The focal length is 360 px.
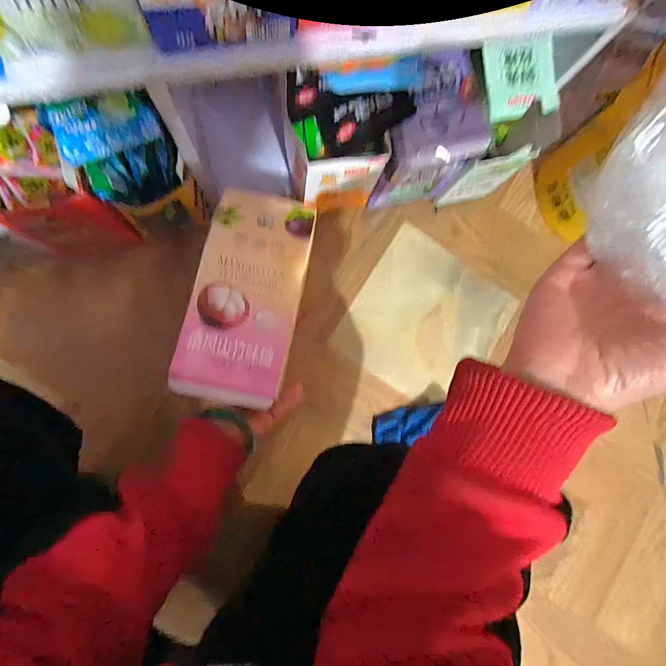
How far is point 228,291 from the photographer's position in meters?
0.408

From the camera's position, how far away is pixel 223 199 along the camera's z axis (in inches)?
17.19

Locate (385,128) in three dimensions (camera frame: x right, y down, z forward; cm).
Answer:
(6.5, -25.3, 44.6)

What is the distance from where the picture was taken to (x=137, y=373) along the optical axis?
0.583 metres

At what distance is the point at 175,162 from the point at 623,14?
520 millimetres

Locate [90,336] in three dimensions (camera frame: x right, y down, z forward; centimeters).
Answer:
(-39.1, 0.6, 58.2)

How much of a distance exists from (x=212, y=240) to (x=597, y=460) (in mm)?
764

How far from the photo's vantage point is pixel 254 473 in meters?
0.575

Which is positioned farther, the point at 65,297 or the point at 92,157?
the point at 65,297

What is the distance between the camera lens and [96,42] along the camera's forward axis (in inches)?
11.65

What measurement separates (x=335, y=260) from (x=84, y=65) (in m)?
0.404

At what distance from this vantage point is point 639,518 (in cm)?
66.8

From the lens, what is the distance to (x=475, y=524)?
0.664 ft

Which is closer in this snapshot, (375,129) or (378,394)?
(375,129)

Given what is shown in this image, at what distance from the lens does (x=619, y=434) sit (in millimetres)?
682

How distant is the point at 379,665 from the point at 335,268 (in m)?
0.524

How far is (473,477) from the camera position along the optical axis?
20.7cm

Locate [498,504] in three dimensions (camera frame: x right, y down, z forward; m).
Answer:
(0.091, 0.094, 0.198)

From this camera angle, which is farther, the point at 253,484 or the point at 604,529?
the point at 604,529

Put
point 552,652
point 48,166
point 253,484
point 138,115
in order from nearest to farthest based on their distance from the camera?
point 138,115, point 48,166, point 253,484, point 552,652

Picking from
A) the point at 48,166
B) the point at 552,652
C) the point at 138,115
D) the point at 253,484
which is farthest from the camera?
the point at 552,652

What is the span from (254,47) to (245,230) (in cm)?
17.3

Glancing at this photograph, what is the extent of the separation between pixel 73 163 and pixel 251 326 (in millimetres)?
259
